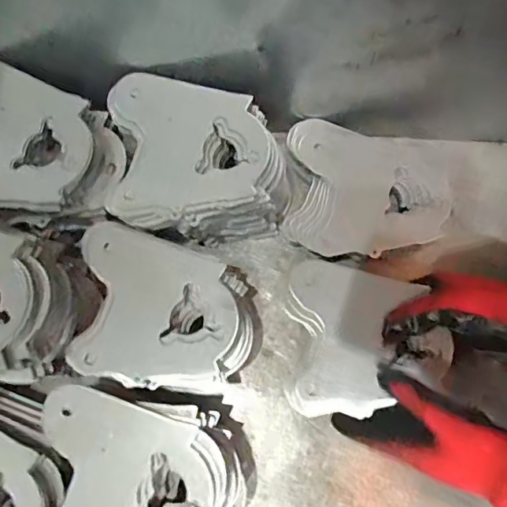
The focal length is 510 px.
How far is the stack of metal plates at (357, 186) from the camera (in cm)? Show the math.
Endpoints: (287, 218), (448, 217)
Physical size ≈ 16.5 cm
Apparent size = √((448 − 287)² + (218 − 217)²) = 161 px
Depth = focal length × physical size / apparent size = 510 × 16.5 / 161 = 52.3 cm
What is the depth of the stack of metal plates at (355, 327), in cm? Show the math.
Endpoints: (356, 269), (356, 418)
Physical size ≈ 13.5 cm
Apparent size = 418 − 269 = 149 px
Depth = focal length × physical size / apparent size = 510 × 13.5 / 149 = 46.2 cm
